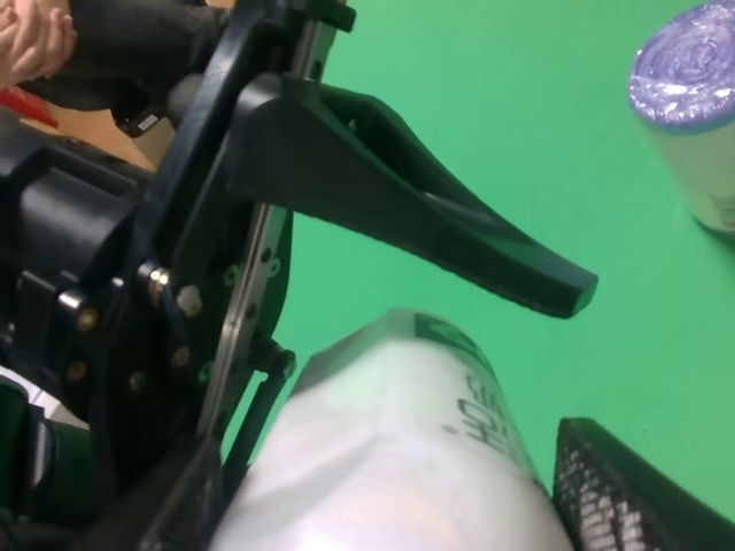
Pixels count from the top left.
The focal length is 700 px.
Find the distance between the point at pixel 401,460 and the camera. Reply in plain English.
Answer: It's roughly 0.109 m from the lens.
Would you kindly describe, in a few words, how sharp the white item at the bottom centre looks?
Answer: Blurry and out of focus
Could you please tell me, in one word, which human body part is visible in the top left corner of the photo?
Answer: Hand
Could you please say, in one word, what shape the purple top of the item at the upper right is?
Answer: Round
